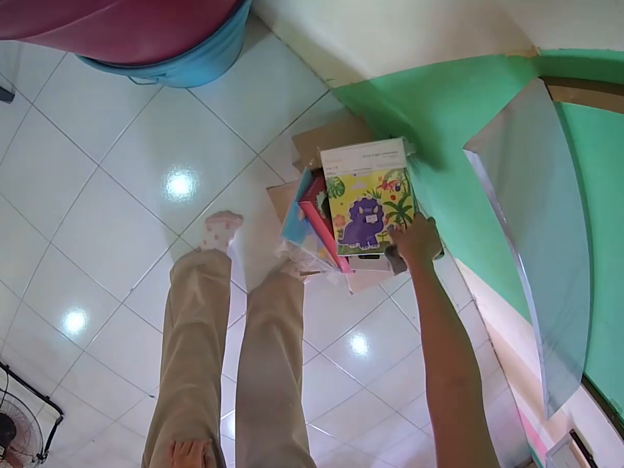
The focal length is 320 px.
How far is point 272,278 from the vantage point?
2.856ft

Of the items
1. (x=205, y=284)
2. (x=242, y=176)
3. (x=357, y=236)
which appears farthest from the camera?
(x=242, y=176)

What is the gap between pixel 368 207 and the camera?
582 millimetres

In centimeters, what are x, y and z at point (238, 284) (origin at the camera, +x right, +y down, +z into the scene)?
(-20.5, 14.1, 87.3)

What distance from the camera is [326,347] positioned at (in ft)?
3.459

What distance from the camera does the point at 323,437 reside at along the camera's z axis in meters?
1.255

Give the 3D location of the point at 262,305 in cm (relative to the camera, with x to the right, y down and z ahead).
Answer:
(-12.9, 18.8, 81.6)

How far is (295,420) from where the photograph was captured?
51.3cm

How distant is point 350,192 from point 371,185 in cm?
4.3

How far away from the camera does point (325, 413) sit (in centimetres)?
117.6

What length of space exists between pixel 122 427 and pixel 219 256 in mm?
1005

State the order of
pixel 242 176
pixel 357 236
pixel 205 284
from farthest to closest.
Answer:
pixel 242 176 → pixel 205 284 → pixel 357 236

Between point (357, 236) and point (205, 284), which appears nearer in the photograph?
point (357, 236)

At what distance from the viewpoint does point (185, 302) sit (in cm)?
68.3

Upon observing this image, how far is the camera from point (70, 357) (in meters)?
0.855

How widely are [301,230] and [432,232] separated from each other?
250mm

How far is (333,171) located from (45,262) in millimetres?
895

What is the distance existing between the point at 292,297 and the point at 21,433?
4.635 feet

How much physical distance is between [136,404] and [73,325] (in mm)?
435

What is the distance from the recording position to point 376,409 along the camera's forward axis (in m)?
1.247

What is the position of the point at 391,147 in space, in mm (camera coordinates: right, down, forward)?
(144, -154, 540)

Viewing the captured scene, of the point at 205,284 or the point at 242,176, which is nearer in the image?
the point at 205,284
